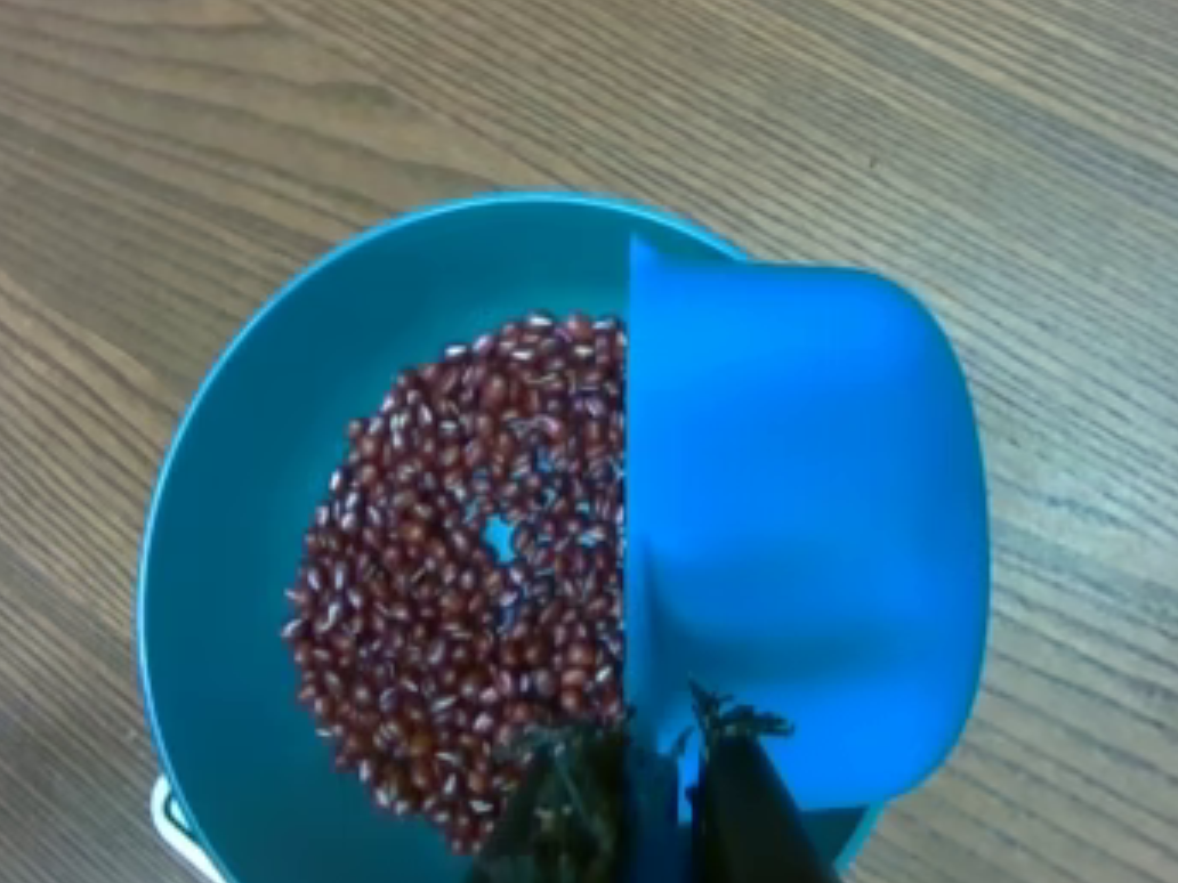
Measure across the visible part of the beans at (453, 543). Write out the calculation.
Actual span: about 12.2 cm
Edges: (453, 347), (453, 850)
Span in pixels = 850 - 347 = 503 px
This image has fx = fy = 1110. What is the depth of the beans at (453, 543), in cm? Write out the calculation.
Depth = focal length * actual span / span in pixels = 1110 * 12.2 / 503 = 26.9 cm
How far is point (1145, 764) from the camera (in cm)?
29.6
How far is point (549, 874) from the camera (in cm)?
6.4
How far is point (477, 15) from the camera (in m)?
0.361
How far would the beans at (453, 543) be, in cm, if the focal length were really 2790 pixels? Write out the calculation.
Depth = focal length * actual span / span in pixels = 2790 * 12.2 / 503 = 67.7 cm
